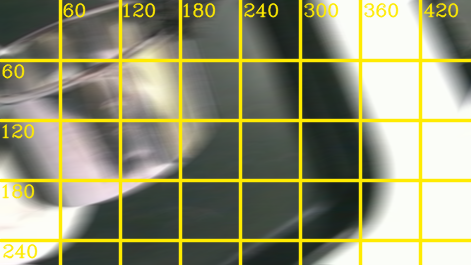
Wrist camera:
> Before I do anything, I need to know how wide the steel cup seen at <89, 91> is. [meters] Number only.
0.06
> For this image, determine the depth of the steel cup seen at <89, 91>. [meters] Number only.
0.12
